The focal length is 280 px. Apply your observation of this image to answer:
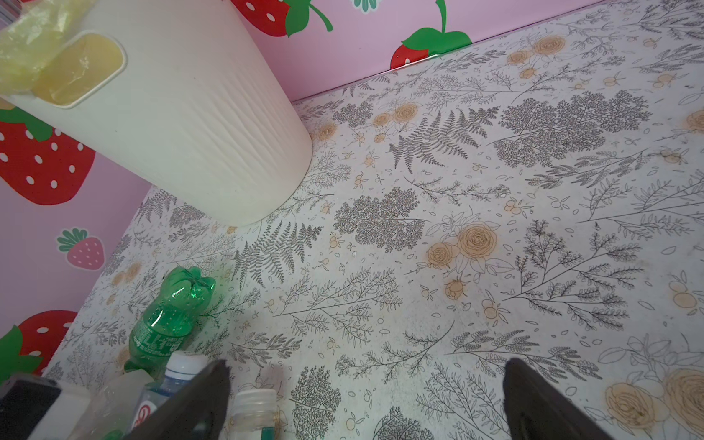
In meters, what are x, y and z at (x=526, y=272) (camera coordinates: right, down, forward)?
(0.168, 0.047, 0.260)

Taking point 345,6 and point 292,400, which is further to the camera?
point 345,6

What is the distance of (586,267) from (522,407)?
226mm

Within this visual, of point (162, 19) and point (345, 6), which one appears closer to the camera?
point (162, 19)

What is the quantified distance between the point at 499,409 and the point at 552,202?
192 mm

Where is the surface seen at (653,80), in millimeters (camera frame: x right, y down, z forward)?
(337, -145, 293)

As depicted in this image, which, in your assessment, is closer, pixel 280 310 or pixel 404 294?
pixel 404 294

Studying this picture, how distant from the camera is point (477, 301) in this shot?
268 millimetres

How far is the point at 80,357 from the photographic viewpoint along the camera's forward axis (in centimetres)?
50.1

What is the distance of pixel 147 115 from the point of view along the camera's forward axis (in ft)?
0.996

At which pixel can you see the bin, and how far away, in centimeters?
[179,123], 32.1 centimeters

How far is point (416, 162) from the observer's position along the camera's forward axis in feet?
1.269

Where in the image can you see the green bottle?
[170, 314]

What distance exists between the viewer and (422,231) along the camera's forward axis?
1.080ft

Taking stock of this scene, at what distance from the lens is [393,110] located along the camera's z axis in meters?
0.459

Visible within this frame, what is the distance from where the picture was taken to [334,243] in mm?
380

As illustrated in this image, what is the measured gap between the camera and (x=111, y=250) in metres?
0.687

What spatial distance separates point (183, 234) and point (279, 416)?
1.259 ft

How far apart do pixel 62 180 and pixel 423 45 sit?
0.776m
